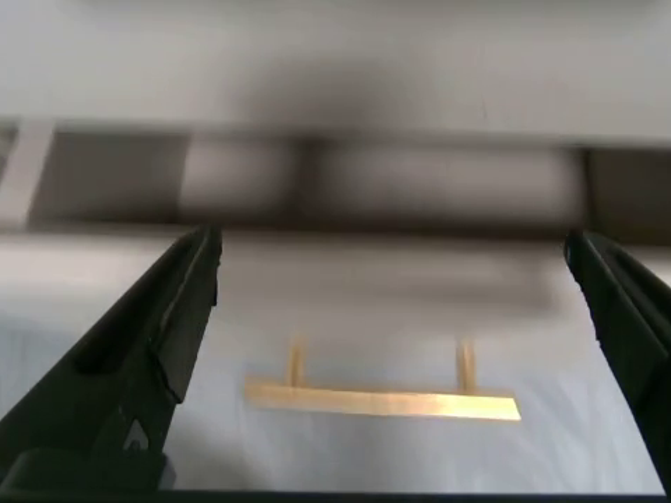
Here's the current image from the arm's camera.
Please report the distance between the lens and point (31, 257). No need to be exact. Answer in a sentence. From the viewpoint of this photo, point (31, 257) is 20 centimetres away.
Point (379, 157) is how far from the camera? No need to be exact. Answer in a sentence. Point (379, 157) is at a depth of 40 centimetres.
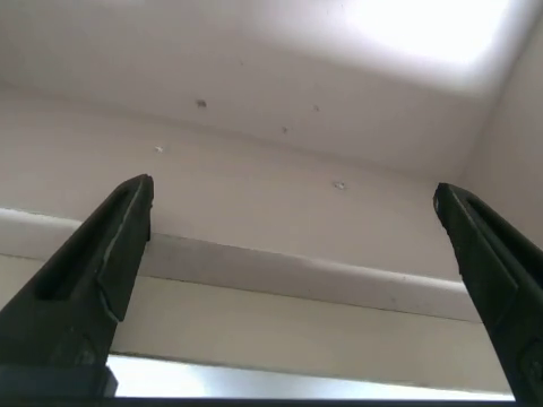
Please report the distance between the lens and point (55, 57). No need to be exact. Answer in a sentence. From the viewpoint of this photo, point (55, 57) is 22 centimetres away.
Point (510, 143) is how far from the camera? No need to be exact. Answer in a sentence. Point (510, 143) is at a depth of 23 centimetres.
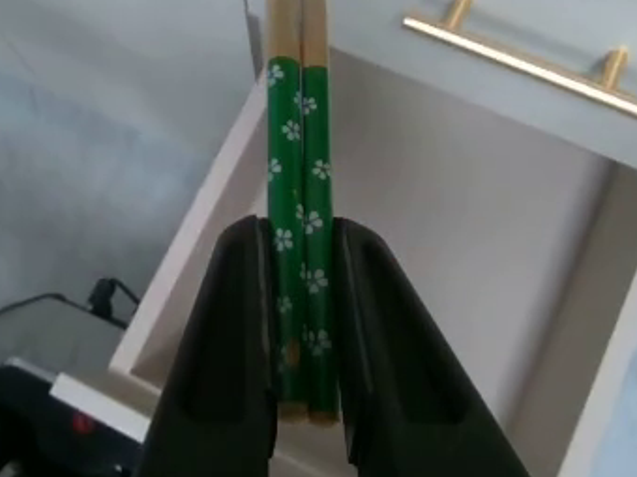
Please report the distance between the lens and point (579, 38). No need to be exact. Answer in a sentence. From the viewpoint of this photo, point (579, 38) is 39 centimetres away.
Point (521, 60) is how far from the camera? No need to be exact. Answer in a sentence. Point (521, 60) is at a depth of 41 centimetres.
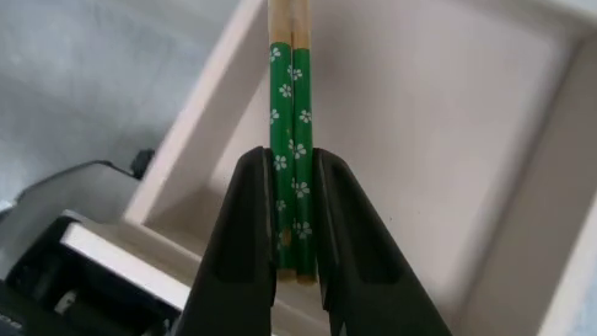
Please report the distance between the lens and point (149, 102). No need to be exact. Answer in a sentence. From the viewpoint of this photo, point (149, 102) is 92 centimetres away.
Point (32, 248) is how far from the camera? No need to be exact. Answer in a sentence. Point (32, 248) is at a depth of 58 centimetres.
